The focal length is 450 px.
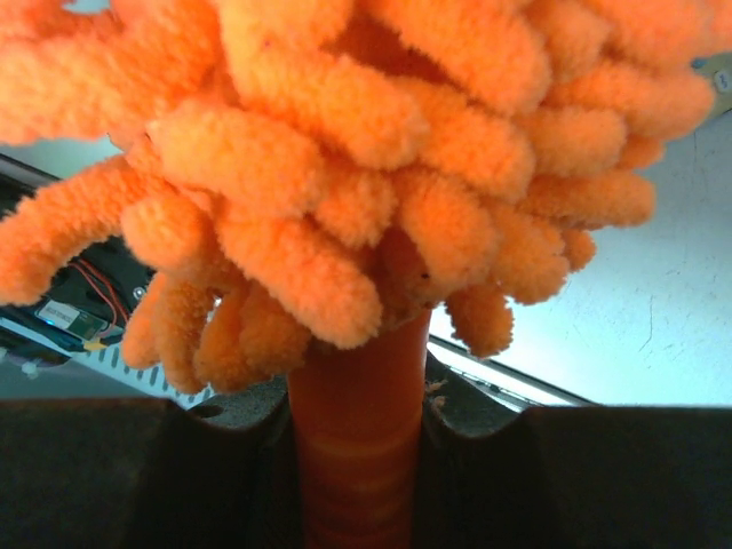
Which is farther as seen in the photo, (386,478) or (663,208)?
(663,208)

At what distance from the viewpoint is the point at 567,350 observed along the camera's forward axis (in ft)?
0.97

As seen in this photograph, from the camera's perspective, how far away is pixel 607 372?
0.970 feet

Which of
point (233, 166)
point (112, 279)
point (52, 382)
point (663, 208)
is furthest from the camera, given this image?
point (52, 382)

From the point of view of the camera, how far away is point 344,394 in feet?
0.25

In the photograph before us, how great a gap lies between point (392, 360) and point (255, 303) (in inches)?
1.01

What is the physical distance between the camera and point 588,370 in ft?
0.97

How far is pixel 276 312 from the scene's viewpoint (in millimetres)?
62

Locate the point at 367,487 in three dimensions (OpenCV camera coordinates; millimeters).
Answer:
(1, 39, 85)

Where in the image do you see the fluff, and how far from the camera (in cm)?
(342, 172), 5.4 cm

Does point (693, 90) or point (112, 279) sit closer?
point (693, 90)

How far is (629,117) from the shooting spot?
0.197 ft

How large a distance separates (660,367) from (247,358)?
12.21 inches

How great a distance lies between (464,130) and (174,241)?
3.8 centimetres

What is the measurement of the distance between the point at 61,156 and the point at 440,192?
355 millimetres

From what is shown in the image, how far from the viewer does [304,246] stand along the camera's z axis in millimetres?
55

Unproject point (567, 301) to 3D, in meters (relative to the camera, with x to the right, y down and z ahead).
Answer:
(0.130, 0.014, 0.289)

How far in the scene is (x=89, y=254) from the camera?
1.050 ft
